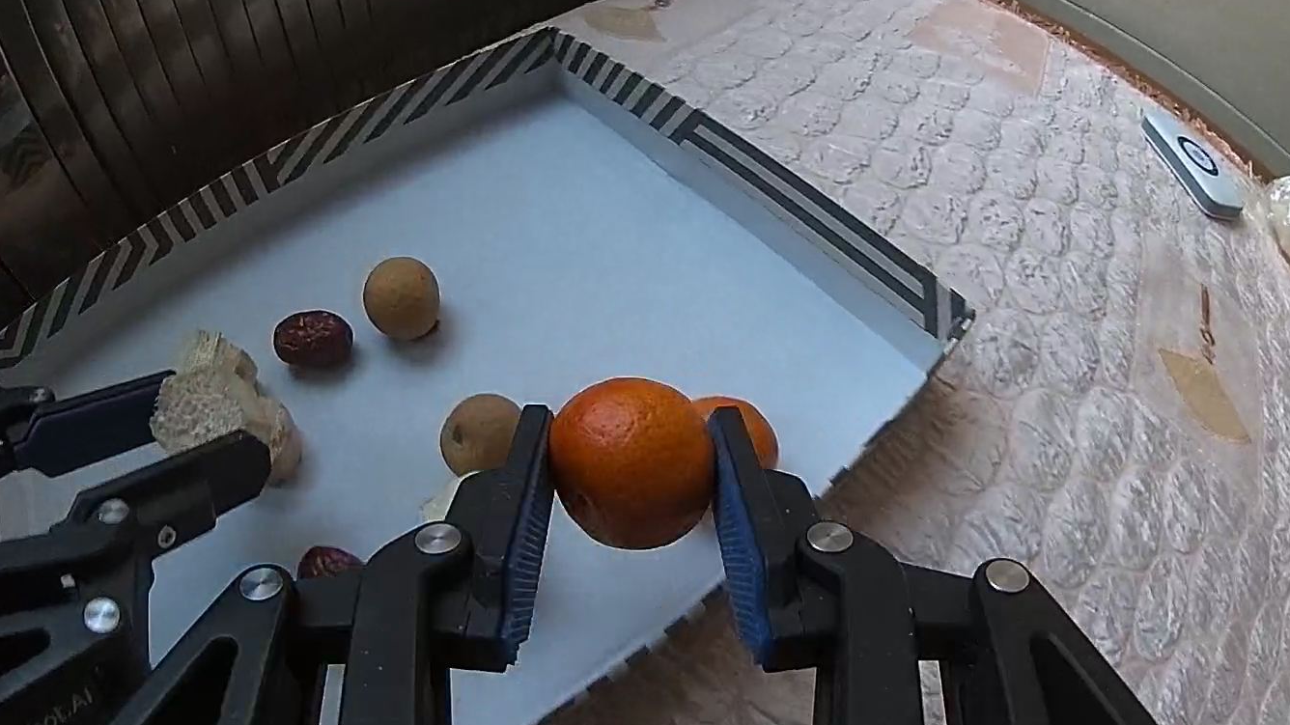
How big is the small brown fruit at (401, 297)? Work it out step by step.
Physical size ≈ 2.7 cm
Edge pixels: (401, 257), (401, 340)
Size in pixels = 340 - 257 = 83 px
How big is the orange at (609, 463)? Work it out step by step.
Physical size ≈ 3.0 cm
Edge pixels: (550, 463), (714, 463)
Size in pixels = 714 - 550 = 164 px
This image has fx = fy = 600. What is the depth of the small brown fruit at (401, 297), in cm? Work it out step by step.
Depth = focal length × physical size / size in pixels = 600 × 2.7 / 83 = 19.5 cm
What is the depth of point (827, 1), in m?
0.385
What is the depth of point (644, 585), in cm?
14.3
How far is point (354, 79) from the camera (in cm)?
39.6
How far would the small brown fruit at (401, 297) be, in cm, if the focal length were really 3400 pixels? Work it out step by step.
Depth = focal length × physical size / size in pixels = 3400 × 2.7 / 83 = 110.6 cm
